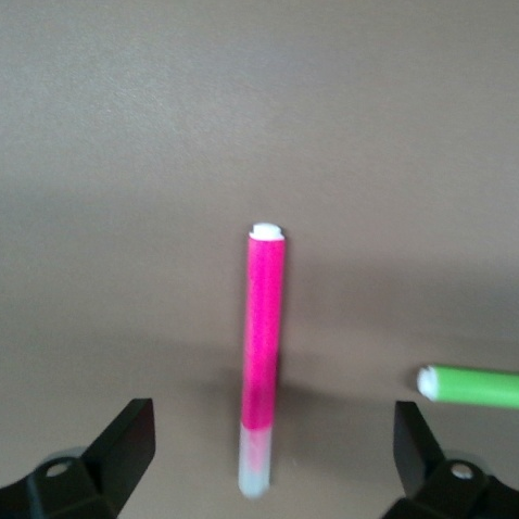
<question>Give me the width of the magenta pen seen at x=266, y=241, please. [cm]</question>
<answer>1.5 cm</answer>
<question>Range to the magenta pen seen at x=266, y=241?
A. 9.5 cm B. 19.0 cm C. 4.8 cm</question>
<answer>B</answer>
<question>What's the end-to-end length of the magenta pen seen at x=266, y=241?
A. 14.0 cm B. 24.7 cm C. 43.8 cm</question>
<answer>A</answer>
